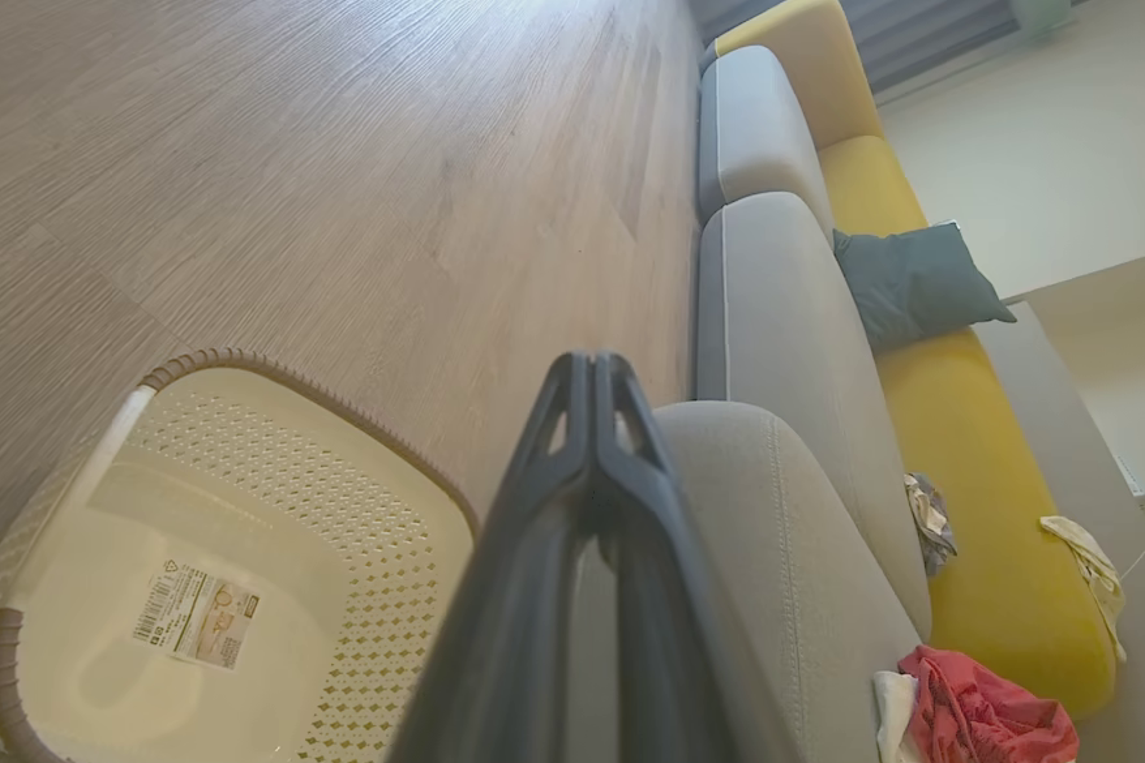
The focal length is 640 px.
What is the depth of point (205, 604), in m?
0.448
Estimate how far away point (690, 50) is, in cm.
277.3
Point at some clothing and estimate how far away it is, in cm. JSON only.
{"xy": [986, 725], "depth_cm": 55.7}
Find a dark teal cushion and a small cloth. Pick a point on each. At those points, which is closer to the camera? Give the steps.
Dark teal cushion: pixel (922, 295), depth ≈ 186.2 cm
Small cloth: pixel (929, 506), depth ≈ 134.7 cm
Comparison: 134.7 < 186.2
Closer to the camera: small cloth
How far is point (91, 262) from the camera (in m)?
0.466
